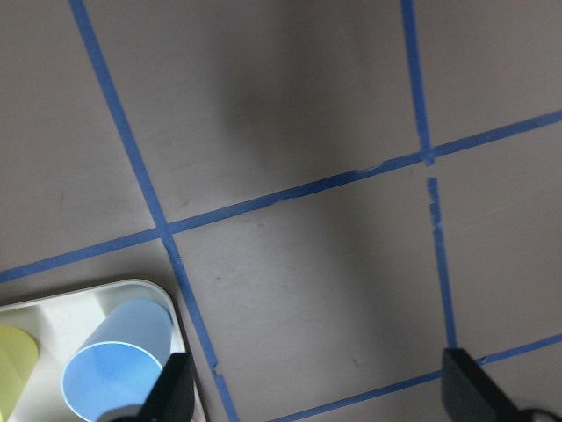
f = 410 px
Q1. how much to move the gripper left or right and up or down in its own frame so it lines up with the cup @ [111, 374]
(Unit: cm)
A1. left: 16.1 centimeters, down: 10.2 centimeters

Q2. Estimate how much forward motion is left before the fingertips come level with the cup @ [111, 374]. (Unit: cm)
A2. about 17.7 centimeters

